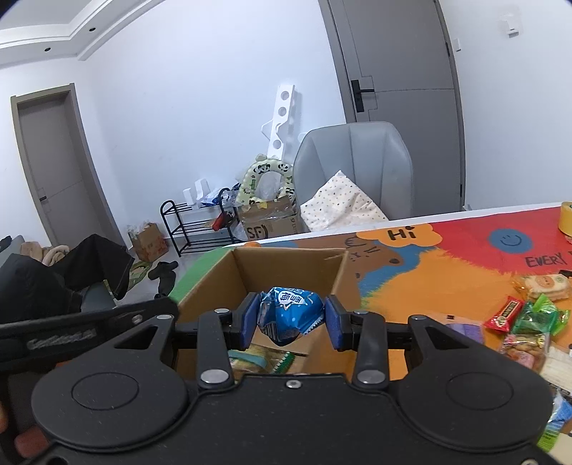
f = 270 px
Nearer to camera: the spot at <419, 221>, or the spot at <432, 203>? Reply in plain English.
Comparing how far the spot at <419, 221> and the spot at <432, 203> are from the camera, the nearer is the spot at <419, 221>.

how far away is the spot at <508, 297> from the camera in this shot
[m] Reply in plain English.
From where the picture was taken, the spot at <508, 297> is about 0.262m away.

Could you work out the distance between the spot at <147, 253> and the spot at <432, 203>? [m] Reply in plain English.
The 3D distance between the spot at <147, 253> and the spot at <432, 203> comes to 2.555m.

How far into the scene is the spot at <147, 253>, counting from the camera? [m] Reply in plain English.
The depth of the spot at <147, 253> is 2.286m.

